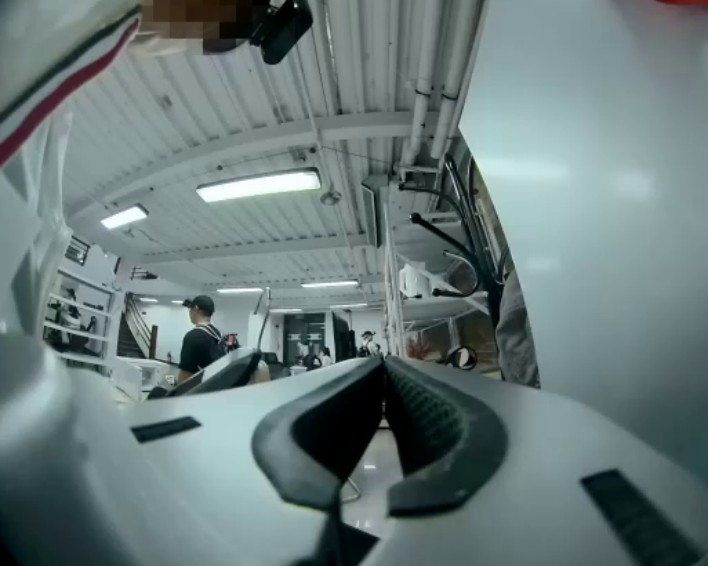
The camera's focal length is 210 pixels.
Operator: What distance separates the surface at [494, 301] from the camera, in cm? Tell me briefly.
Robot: From the lens, the surface at [494, 301] is about 41 cm away.
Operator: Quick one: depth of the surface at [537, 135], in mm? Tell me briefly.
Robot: The camera sees the surface at [537, 135] at a depth of 95 mm.
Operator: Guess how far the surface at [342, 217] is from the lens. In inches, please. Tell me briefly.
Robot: The distance between the lens and the surface at [342, 217] is 112 in.
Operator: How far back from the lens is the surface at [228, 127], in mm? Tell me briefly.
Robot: From where the picture was taken, the surface at [228, 127] is about 1436 mm away.
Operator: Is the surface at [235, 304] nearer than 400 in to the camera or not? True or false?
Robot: True.
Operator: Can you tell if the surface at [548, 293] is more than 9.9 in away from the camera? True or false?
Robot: False.
